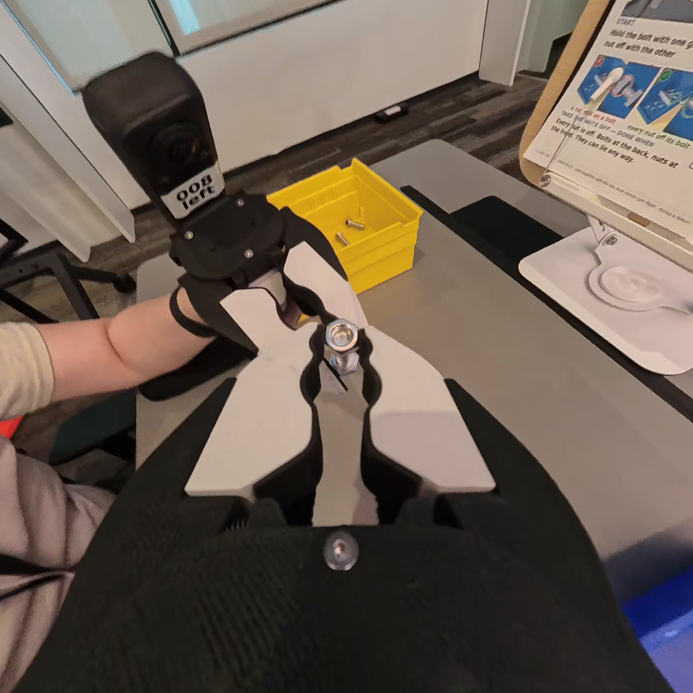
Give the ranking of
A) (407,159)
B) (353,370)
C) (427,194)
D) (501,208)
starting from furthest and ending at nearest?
(407,159)
(427,194)
(501,208)
(353,370)

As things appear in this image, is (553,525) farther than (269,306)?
No

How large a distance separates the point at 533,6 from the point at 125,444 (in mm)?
3873

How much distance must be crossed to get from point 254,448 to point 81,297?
64.80 inches

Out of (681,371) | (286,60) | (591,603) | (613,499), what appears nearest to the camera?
(591,603)

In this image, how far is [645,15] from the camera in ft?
0.803

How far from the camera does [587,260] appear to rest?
0.423 m

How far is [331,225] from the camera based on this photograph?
1.870 ft

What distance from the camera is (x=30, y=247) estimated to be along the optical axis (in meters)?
2.228

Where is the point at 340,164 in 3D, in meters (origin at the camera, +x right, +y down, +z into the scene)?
(-0.053, -1.403, 2.263)

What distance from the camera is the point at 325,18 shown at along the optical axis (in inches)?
81.69

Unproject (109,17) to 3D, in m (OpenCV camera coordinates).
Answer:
(-1.409, -1.953, 1.730)

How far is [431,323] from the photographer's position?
41.8cm

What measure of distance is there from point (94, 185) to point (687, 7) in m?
2.774

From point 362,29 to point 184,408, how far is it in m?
3.056

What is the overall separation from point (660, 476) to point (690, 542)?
0.051m

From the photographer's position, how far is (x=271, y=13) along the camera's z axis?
6.532ft

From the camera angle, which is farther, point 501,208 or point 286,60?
point 286,60

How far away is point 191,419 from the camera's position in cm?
8.1

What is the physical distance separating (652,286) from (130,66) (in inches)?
21.15

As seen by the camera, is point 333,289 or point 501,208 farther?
point 501,208

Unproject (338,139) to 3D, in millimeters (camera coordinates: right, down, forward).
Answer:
(-71, -1783, 2524)

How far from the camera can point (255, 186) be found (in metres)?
2.320
